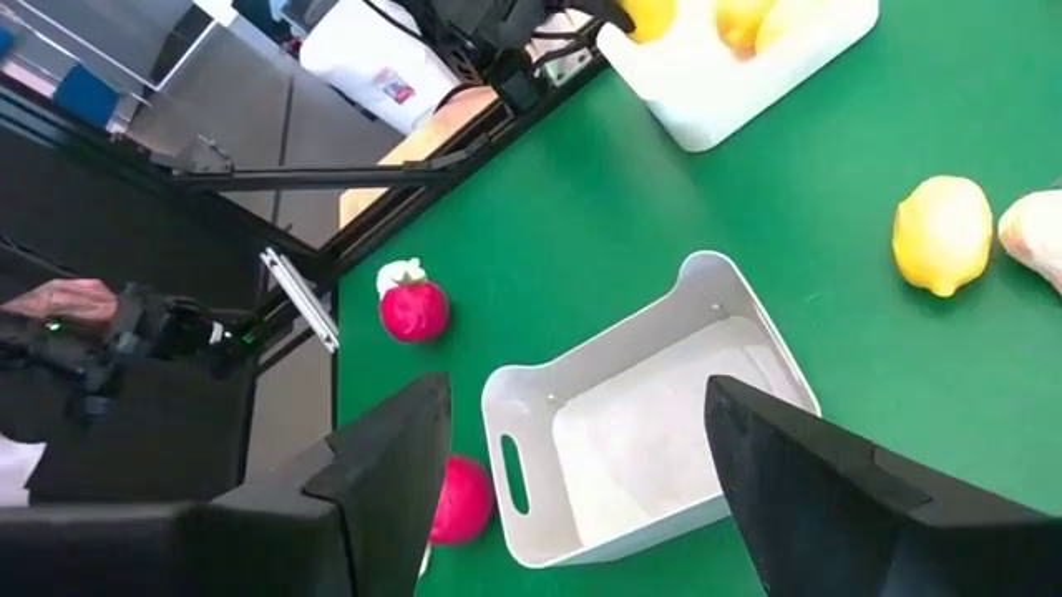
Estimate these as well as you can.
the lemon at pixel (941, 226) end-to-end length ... 2.6 in
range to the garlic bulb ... 10.8 in
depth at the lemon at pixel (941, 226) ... 11.6 in
